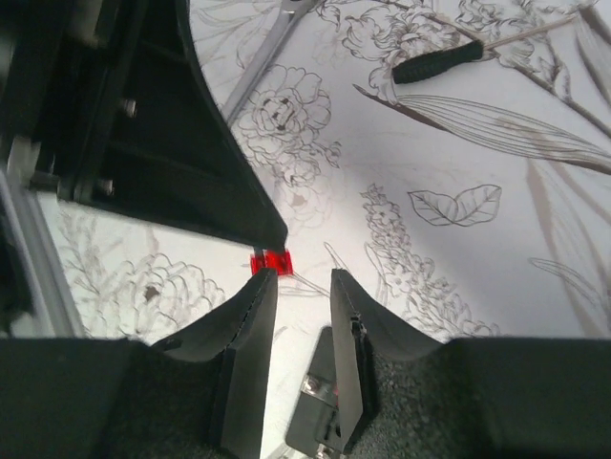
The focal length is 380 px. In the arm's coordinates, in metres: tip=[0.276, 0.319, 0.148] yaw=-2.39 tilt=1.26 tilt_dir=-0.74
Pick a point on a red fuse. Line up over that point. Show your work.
Red fuse: at (268, 260)
Going straight down, the gripper lands at: (347, 323)
Error right in the image ≈ -0.017 m
Error up in the image ≈ 0.013 m
Image right, in the arm's axes = (cos(yaw), sin(yaw)) = (cos(-2.39), sin(-2.39)) = (-0.731, -0.683)
Image up, in the arm's axes = (-sin(yaw), cos(yaw)) = (0.683, -0.731)
Move = error right * image right + error up * image up = -0.017 * (-0.731, -0.683) + 0.013 * (0.683, -0.731) = (0.021, 0.002) m
New position = tip + move = (0.276, 0.319) + (0.021, 0.002) = (0.297, 0.321) m
Distance to move = sqrt(0.021^2 + 0.002^2) = 0.021 m
Already lined up (within 0.02 m)? 0.021 >= 0.02, so no
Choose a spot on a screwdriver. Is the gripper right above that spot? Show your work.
Screwdriver: at (444, 61)
Going straight down, the gripper lands at: (347, 323)
Error right in the image ≈ 0.094 m
Error up in the image ≈ 0.208 m
Image right, in the arm's axes = (cos(yaw), sin(yaw)) = (cos(-2.39), sin(-2.39)) = (-0.731, -0.683)
Image up, in the arm's axes = (-sin(yaw), cos(yaw)) = (0.683, -0.731)
Move = error right * image right + error up * image up = 0.094 * (-0.731, -0.683) + 0.208 * (0.683, -0.731) = (0.073, -0.216) m
New position = tip + move = (0.276, 0.319) + (0.073, -0.216) = (0.349, 0.103) m
Distance to move = sqrt(0.073^2 + (-0.216)^2) = 0.228 m
Lined up (within 0.02 m)? 0.228 >= 0.02, so no
